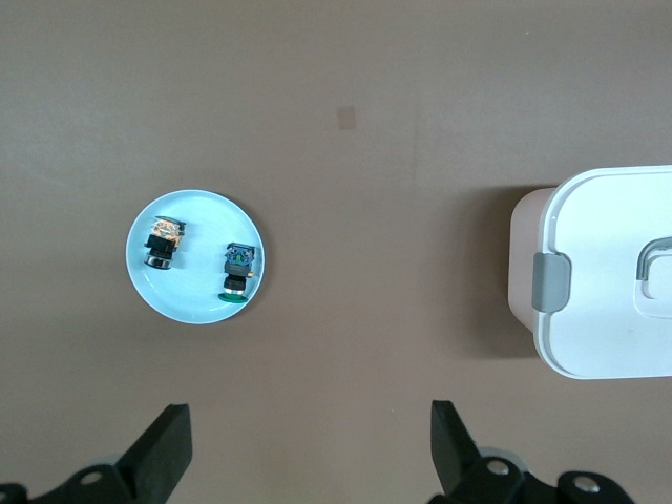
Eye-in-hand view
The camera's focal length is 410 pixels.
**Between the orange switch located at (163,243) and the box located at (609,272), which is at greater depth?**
It would be the orange switch.

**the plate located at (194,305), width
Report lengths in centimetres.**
Approximately 18.7 centimetres.

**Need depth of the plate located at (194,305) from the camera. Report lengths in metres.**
I'd say 0.574 metres.

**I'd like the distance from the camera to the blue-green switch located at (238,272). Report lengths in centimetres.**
About 54.0 centimetres.

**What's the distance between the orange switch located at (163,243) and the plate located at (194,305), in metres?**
Looks like 0.100 metres.

